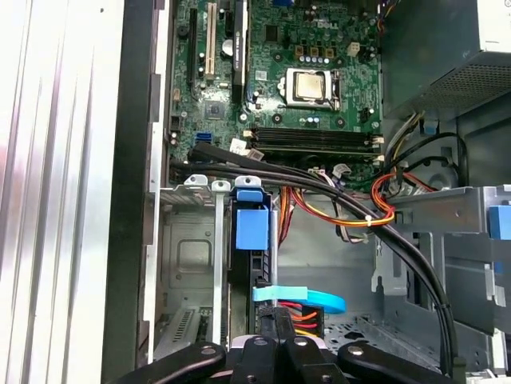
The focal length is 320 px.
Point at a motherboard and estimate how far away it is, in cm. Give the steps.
Location: (275, 78)
Endpoints: (172, 81), (379, 92)
Size in the image = √((379 − 172)² + (92 − 81)²) = 207 px
Real size ≈ 24.4 cm
Distance from the camera = focal length × real size / size in the image = 320 × 24.4 / 207 = 37.7 cm
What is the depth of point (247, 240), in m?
0.205
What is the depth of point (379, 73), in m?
0.386
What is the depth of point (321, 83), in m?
0.367
